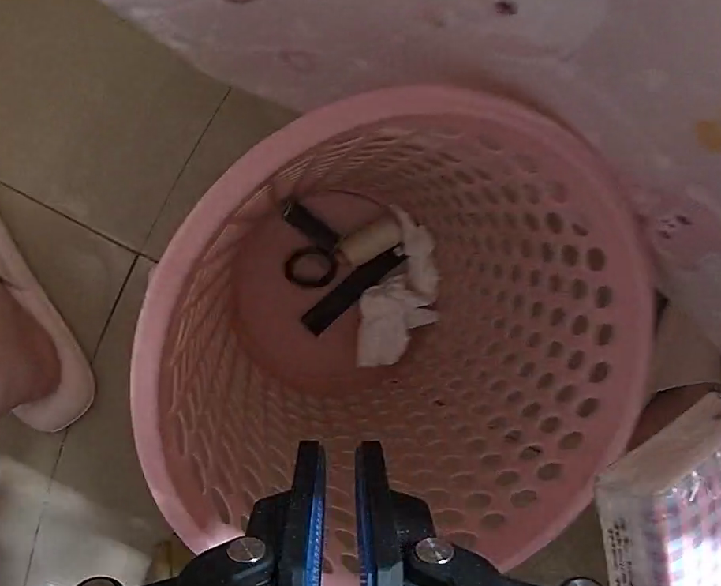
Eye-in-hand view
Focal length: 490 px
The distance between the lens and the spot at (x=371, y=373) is 41.1 cm.
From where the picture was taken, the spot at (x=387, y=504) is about 9.2 cm away.
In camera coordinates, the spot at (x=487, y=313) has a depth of 34.4 cm.
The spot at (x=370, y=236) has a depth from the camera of 38.4 cm.
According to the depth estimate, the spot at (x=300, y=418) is 35.3 cm from the camera.
